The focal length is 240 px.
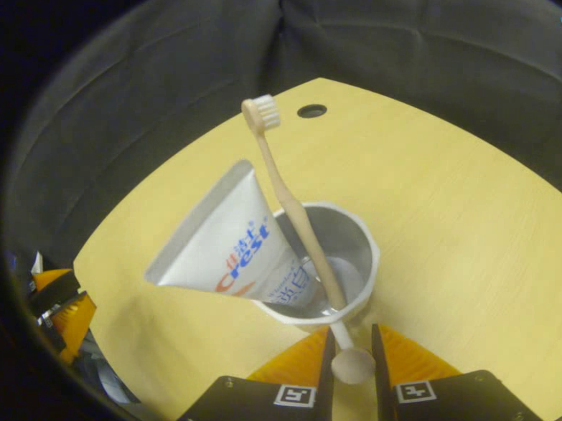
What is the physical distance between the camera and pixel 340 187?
0.361 meters

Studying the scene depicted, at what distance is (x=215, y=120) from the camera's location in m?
0.977

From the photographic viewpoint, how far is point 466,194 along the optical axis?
0.288 meters

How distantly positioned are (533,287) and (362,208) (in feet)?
1.034

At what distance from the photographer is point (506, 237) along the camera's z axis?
0.221 meters

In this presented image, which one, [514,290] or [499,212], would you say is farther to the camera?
[499,212]

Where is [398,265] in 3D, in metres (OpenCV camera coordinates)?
(0.149, 0.081, 0.260)

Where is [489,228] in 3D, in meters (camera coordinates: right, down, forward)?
(0.310, 0.027, 0.241)

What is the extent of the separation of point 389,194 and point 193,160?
44.9cm

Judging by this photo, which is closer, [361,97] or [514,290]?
[514,290]

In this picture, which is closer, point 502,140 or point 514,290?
point 514,290

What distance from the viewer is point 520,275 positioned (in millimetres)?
180

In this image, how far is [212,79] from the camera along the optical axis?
0.788m

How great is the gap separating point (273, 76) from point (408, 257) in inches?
31.36

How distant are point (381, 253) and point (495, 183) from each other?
280mm

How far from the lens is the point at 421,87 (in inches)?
16.28

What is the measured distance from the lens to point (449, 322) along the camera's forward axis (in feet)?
0.630
